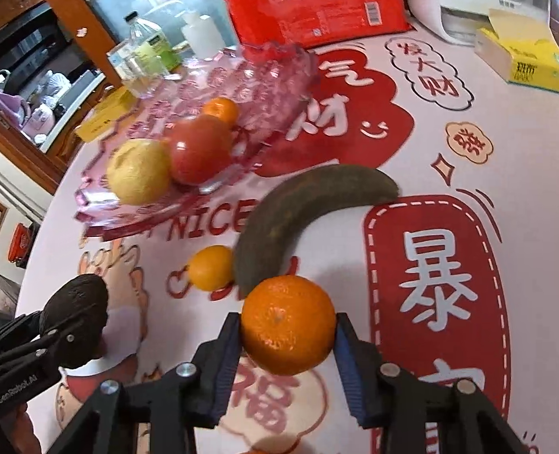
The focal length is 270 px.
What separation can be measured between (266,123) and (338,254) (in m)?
0.167

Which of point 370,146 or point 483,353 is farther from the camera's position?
point 370,146

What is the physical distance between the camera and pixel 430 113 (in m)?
0.218

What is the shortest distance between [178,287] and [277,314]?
13.0cm

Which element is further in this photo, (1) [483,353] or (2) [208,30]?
(2) [208,30]

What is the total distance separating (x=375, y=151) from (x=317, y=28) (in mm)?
269

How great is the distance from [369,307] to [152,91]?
0.363 metres

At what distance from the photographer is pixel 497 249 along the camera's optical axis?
13.9cm

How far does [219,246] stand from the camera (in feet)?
0.601

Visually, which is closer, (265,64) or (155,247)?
(155,247)

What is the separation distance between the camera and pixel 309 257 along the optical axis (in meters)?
0.182

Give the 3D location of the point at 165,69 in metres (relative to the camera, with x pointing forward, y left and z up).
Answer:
(0.431, 0.230, 0.324)

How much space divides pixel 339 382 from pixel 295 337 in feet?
0.209

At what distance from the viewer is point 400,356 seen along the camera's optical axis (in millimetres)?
131

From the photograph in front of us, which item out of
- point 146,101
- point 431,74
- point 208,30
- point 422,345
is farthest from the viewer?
point 208,30

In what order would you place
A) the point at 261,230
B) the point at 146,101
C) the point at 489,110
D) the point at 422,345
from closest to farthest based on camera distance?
the point at 422,345 < the point at 261,230 < the point at 489,110 < the point at 146,101

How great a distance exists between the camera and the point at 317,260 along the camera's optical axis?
0.588ft

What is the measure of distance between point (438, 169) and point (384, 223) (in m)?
0.072

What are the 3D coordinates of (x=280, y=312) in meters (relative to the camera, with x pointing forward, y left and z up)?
(0.107, 0.000, -0.036)

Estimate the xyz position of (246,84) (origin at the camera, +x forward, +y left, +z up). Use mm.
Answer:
(284, 40, 172)

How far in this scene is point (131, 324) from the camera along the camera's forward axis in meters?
0.203

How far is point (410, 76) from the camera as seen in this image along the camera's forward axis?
0.257 meters

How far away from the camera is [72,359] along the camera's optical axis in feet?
0.421
